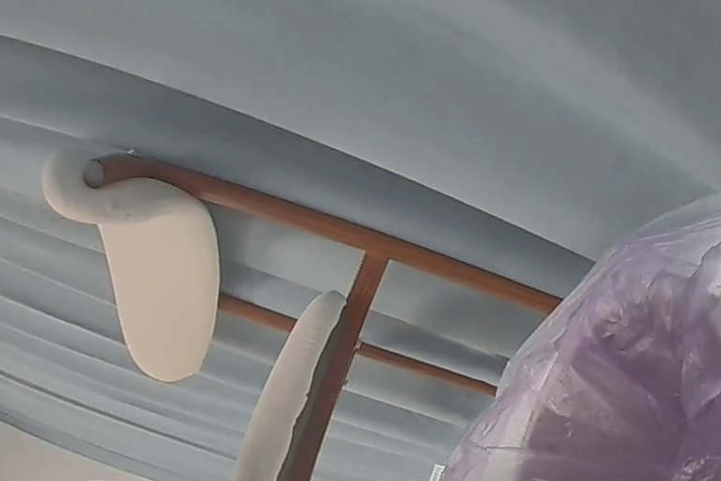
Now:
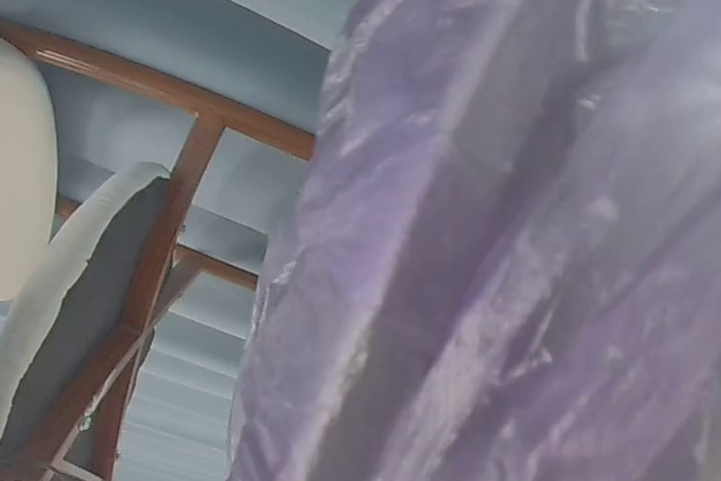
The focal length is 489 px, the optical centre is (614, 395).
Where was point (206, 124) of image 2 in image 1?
[373, 257]
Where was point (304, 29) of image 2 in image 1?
[464, 197]
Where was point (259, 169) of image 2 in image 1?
[411, 280]
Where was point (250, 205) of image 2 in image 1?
[401, 302]
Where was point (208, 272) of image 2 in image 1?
[363, 355]
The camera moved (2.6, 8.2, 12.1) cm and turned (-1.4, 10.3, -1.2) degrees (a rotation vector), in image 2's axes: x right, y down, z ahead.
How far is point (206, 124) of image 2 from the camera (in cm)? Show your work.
Same point in image 1: (373, 257)
Lens distortion: too large to triangulate
Estimated depth ≈ 34.7 cm
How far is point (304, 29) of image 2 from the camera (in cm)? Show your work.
Same point in image 1: (464, 197)
Lens distortion: too large to triangulate
Estimated depth ≈ 29.9 cm
